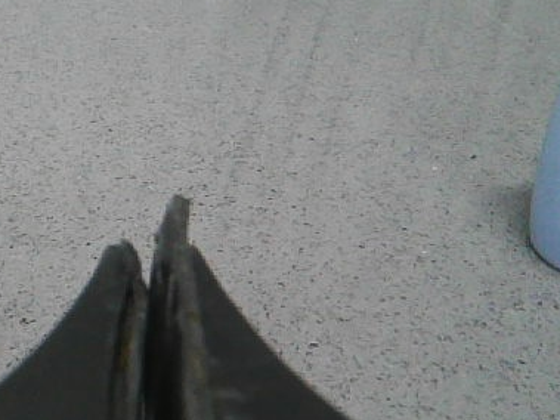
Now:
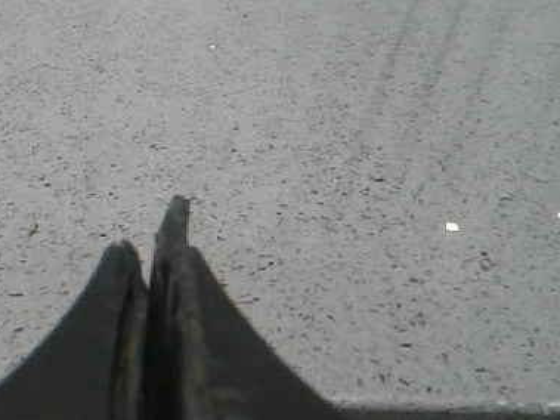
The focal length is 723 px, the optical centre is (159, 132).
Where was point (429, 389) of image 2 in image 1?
out of view
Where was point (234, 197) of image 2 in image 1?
hidden
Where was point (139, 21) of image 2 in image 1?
[11, 148]
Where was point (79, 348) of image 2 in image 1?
on the gripper
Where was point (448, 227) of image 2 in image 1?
hidden
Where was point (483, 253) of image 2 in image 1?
hidden
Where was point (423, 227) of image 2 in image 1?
hidden
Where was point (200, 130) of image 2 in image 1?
[65, 294]
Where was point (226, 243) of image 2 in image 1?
out of view
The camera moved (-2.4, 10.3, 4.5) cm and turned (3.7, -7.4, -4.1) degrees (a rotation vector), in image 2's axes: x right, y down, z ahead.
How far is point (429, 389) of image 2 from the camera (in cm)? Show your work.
Match in image 1: out of view, so can't triangulate
Depth by eye: about 19.3 cm
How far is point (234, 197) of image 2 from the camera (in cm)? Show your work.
Match in image 1: hidden, so can't triangulate
Depth by eye: about 27.0 cm
